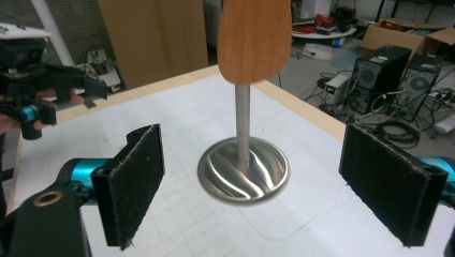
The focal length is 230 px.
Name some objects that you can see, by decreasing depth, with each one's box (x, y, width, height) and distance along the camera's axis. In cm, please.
- cardboard box: [362, 19, 93, 40], 208.8 cm
- cardboard box: [98, 0, 110, 89], 191.7 cm
- white power adapter: [434, 115, 21, 19], 132.3 cm
- wooden paddle stand: [197, 0, 95, 203], 20.6 cm

